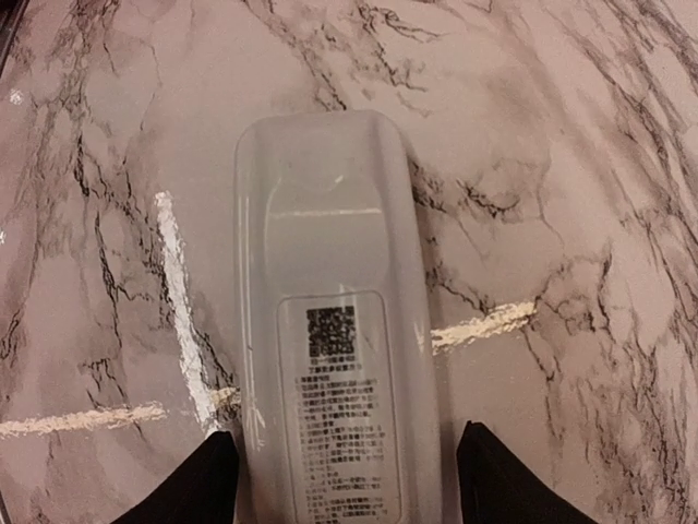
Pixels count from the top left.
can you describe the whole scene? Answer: a whitish, rounded plastic object that looks like the back of a remote control is lying on a pinkish-white surface with dark marble veining. it has a label with a qr code and lines of small printed text, and bright streaks of reflected light show on the surface around it. two black gripper tips reach in from the bottom, one on each side of the object.
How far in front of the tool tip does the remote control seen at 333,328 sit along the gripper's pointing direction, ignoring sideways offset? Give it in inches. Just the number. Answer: 0.3
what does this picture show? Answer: a pale plastic object with rounded corners and a printed label lies on a marble-patterned surface, with dark gripper tips at the bottom edge.
